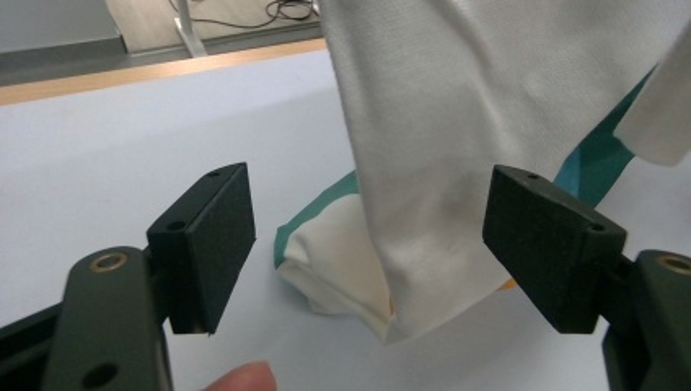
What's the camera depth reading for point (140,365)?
Roughly 49mm.
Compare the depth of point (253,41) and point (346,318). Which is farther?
Point (253,41).
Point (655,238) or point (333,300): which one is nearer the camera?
Point (333,300).
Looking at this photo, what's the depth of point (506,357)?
Roughly 243mm.
